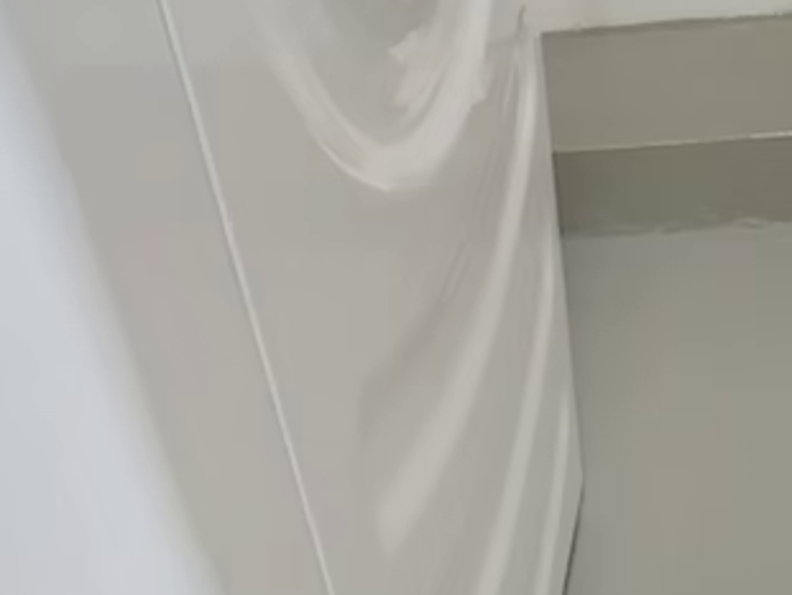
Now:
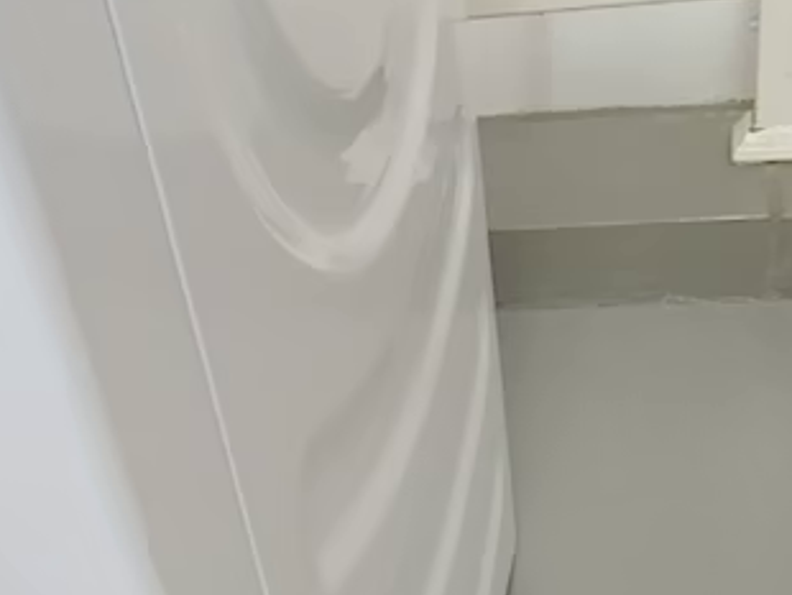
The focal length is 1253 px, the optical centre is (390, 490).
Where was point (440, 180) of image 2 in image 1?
[500, 98]
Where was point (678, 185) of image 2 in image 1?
[752, 97]
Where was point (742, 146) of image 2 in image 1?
out of view
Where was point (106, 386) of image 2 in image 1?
[128, 319]
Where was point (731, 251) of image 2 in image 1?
out of view
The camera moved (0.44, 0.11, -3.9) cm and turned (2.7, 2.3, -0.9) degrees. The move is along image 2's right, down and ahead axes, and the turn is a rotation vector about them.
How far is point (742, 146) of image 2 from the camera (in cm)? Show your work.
Match in image 1: out of view, so can't triangulate
Estimated depth ≈ 100.9 cm
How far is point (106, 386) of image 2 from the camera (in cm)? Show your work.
Match in image 1: (128, 319)
Lens distortion: small
With the camera's turn undone = (128, 319) rotated by (-2.7, -2.3, 0.9) degrees = (79, 373)
Shift in x = 79 − 106 = -27 px
Pixels from centre = 79 − 390 = -311 px
Depth = (focal length × move right − pixels from centre × move ahead) / shift = (1253 × 0.44 − (-311) × (-3.9)) / (-27) = (551.32 − 1212.9) / (-27) = -661.58 / (-27) = 24.5 cm
